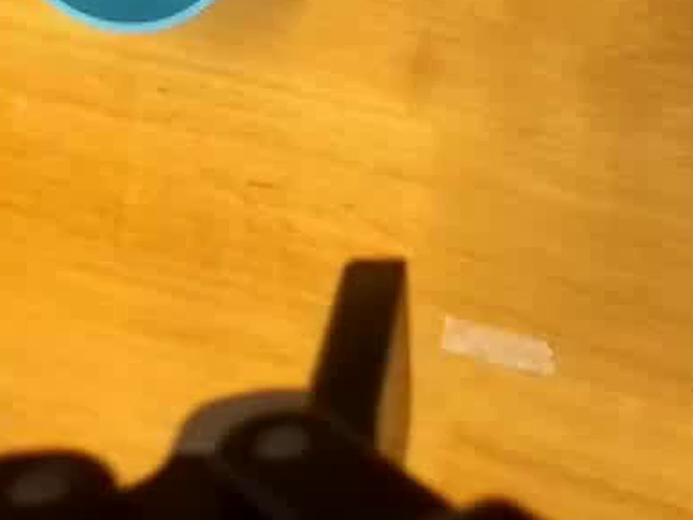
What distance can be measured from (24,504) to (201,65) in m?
0.37

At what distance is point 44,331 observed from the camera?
525mm

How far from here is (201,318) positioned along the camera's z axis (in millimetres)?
500

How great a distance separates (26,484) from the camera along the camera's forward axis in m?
0.11

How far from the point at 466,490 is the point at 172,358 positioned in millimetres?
120

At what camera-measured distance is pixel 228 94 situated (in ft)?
1.54

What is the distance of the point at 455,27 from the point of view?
0.43m

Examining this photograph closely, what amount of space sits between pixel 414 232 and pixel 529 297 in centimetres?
4.6

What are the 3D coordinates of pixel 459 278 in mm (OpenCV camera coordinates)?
(40, 6, 459)

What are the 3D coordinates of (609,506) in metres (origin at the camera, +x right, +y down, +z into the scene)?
(0.094, 0.088, 0.466)

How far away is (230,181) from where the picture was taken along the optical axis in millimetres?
478

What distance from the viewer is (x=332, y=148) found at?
461mm

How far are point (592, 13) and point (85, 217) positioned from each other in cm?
20.3

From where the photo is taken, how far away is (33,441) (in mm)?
542

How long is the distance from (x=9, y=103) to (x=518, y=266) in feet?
0.64

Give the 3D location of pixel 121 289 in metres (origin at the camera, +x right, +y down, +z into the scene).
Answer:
(-0.081, 0.011, 0.507)

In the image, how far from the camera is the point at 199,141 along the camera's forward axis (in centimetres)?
47.7

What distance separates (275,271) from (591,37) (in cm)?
14.3
